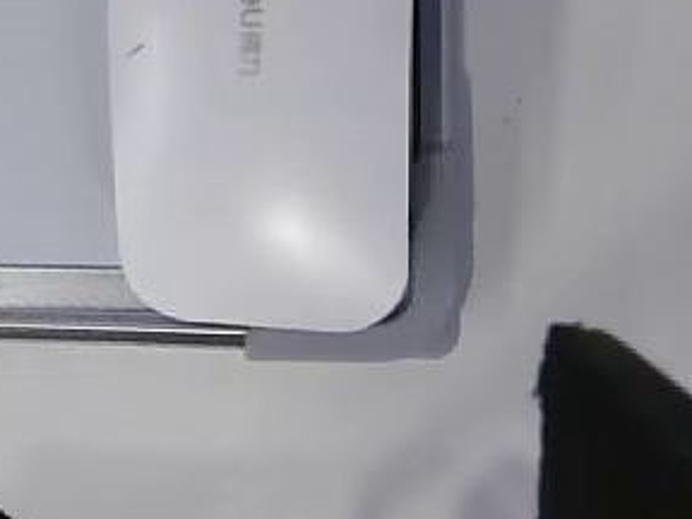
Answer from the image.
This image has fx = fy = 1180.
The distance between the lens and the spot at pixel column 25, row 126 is 28 cm.
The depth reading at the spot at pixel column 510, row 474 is 29 cm.
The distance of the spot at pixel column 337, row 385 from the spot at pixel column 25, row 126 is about 10 cm.
